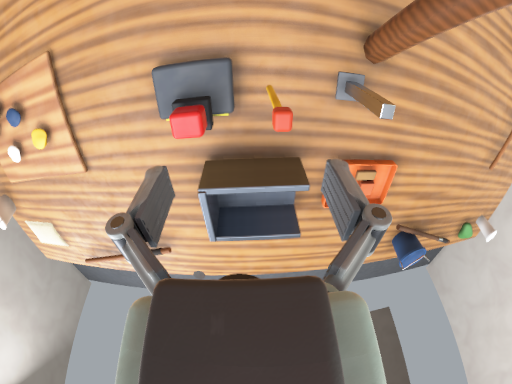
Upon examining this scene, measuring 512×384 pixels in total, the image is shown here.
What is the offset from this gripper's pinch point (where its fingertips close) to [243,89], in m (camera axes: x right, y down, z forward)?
(-0.017, -0.175, 0.236)

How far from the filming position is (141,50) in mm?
305

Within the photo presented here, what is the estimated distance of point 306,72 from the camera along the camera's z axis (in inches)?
13.88

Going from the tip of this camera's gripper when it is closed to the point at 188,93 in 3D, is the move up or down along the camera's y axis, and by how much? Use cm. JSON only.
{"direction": "up", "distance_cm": 15.8}

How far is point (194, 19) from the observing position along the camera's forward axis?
282mm

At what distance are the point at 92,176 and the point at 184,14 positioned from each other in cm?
44.6

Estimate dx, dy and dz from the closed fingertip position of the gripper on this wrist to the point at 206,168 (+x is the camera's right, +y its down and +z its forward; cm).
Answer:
(-9.2, -3.7, 29.5)

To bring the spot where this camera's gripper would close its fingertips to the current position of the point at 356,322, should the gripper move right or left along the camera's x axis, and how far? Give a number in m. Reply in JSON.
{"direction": "right", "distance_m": 0.031}

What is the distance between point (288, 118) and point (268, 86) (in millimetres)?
143

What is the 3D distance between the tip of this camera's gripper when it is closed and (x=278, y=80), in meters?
0.30

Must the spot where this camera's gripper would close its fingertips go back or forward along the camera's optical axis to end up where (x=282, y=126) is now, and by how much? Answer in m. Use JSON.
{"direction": "forward", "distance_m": 0.080}

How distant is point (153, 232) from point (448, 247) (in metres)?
3.52

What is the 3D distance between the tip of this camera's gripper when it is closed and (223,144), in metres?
0.33

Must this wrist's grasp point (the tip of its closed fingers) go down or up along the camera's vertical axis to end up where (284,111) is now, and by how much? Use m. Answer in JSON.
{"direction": "up", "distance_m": 0.070}

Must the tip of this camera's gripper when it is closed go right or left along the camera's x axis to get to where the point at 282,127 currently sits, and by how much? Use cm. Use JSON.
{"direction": "right", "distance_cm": 3.2}

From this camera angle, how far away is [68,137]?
0.38m

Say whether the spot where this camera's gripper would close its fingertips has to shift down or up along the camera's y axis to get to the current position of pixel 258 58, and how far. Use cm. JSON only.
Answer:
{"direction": "up", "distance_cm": 22.0}

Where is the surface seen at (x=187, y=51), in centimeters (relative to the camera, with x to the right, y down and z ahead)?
(-11.8, -24.2, 31.8)

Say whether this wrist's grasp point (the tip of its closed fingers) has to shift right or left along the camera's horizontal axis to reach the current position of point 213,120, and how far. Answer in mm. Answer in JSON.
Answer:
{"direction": "left", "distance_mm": 76}

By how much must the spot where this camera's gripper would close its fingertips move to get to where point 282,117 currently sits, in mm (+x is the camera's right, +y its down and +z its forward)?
(32, -64, 74)
